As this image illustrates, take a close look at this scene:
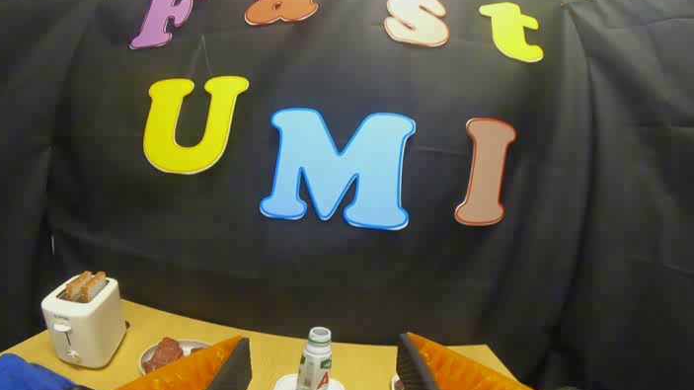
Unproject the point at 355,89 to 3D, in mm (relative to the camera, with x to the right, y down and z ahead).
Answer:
(22, -269, 684)

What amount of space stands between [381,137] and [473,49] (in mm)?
353

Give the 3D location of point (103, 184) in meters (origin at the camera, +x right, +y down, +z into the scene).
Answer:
(-0.665, -0.045, 0.706)

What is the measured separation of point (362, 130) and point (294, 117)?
0.501 feet

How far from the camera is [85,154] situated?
2.285 feet

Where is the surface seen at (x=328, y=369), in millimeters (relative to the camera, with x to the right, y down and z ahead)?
(-29, 341, 477)

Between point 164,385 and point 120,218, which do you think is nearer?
point 164,385

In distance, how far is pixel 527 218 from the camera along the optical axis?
2.343 feet

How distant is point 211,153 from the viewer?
696 millimetres

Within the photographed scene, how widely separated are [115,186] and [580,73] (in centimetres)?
132.2

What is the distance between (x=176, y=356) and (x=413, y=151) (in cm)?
71.8

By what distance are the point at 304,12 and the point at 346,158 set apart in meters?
0.435

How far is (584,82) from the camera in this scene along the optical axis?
66.6 centimetres

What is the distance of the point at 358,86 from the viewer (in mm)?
683

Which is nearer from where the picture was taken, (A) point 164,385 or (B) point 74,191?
(A) point 164,385

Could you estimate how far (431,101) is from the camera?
685 millimetres

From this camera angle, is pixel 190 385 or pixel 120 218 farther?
pixel 120 218

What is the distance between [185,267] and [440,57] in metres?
0.856

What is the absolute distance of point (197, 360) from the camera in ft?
0.340

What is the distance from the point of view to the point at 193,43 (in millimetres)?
674

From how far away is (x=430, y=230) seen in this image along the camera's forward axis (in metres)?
0.715
